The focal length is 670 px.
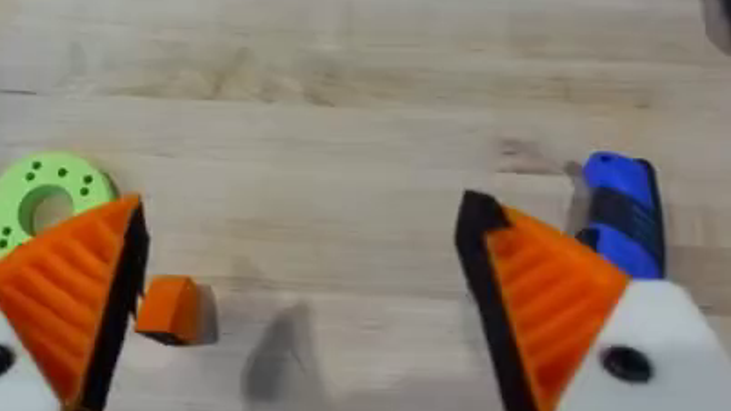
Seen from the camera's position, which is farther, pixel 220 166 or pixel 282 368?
pixel 220 166

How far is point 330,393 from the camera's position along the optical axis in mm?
427

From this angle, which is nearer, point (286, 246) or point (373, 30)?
point (286, 246)

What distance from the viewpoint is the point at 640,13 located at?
1.726 feet

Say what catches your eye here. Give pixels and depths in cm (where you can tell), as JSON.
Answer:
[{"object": "lime-green ring", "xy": [33, 197]}, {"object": "blue screwdriver", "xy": [620, 213], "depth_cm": 44.1}]

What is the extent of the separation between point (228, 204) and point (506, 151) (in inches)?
7.87

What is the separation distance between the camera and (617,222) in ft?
1.440

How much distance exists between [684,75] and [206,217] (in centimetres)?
36.3

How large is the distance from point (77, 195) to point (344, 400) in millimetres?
222

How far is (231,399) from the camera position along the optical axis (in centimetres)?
42.0

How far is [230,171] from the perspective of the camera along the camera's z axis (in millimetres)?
464

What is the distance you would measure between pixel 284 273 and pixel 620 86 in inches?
11.05

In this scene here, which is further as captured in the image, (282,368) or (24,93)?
(24,93)

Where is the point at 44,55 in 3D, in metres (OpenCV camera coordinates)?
(-0.243, -0.114, 0.479)

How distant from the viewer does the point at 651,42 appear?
1.704ft

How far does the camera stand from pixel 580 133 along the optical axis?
1.618ft

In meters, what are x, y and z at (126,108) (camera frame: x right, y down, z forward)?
(-0.176, -0.072, 0.471)

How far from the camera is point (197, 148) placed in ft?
1.532
